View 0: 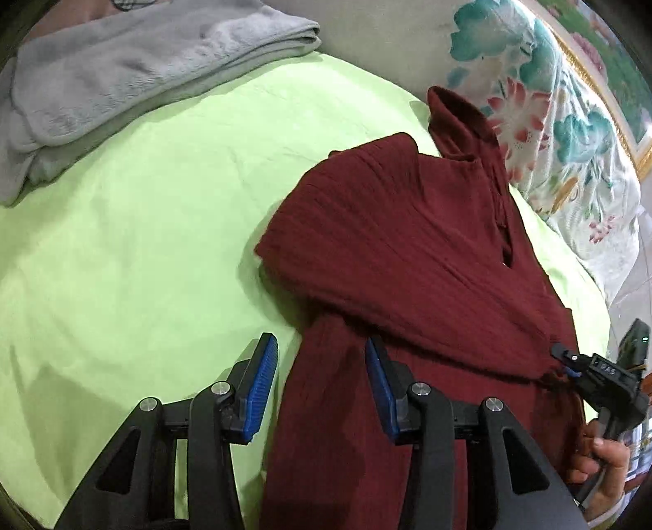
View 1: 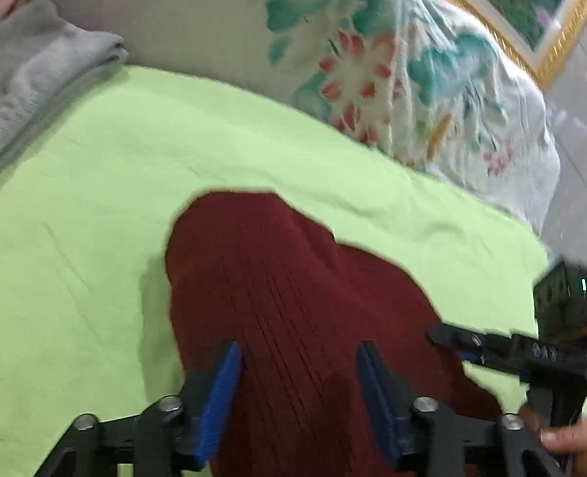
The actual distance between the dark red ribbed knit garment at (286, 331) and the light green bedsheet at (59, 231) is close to 207 millimeters.
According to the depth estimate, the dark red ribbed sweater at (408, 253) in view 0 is 169 millimeters from the camera.
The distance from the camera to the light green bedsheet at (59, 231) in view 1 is 199 millimeters.
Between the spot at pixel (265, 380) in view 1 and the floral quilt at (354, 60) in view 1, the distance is 521 millimeters.
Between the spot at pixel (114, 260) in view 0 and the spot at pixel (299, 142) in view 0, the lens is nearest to the spot at pixel (114, 260) in view 0.
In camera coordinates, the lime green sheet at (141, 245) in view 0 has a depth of 123 millimeters.
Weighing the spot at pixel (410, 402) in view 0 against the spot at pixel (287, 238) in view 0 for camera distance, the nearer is the spot at pixel (410, 402) in view 0.
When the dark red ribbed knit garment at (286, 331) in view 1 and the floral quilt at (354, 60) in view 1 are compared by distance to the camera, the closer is the dark red ribbed knit garment.
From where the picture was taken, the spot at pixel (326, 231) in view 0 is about 142 millimeters away.
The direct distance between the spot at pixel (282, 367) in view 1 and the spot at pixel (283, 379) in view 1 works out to 6 millimeters.
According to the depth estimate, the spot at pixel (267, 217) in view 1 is 200 millimeters from the camera.
